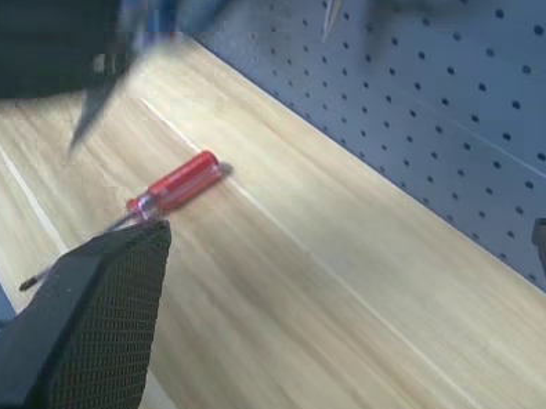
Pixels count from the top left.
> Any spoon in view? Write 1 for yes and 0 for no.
0
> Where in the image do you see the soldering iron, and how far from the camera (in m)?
I don't see any soldering iron in this image.
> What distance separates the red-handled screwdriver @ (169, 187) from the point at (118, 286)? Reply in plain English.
Straight-line distance, the red-handled screwdriver @ (169, 187) to the point at (118, 286): 0.369 metres.
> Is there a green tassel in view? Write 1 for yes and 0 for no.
0
